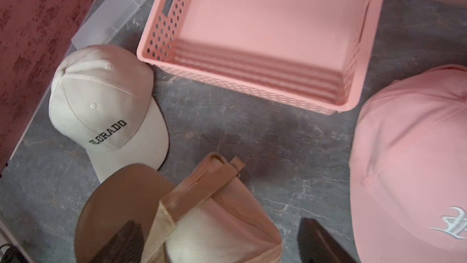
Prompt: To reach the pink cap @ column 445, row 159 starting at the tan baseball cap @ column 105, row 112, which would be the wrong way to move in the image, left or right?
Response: left

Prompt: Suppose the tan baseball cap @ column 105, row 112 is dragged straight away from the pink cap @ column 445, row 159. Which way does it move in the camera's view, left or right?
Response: left

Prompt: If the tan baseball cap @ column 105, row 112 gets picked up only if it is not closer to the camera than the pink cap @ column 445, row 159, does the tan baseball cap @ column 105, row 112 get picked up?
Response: yes

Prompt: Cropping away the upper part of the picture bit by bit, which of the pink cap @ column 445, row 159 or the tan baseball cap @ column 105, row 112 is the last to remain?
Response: the pink cap

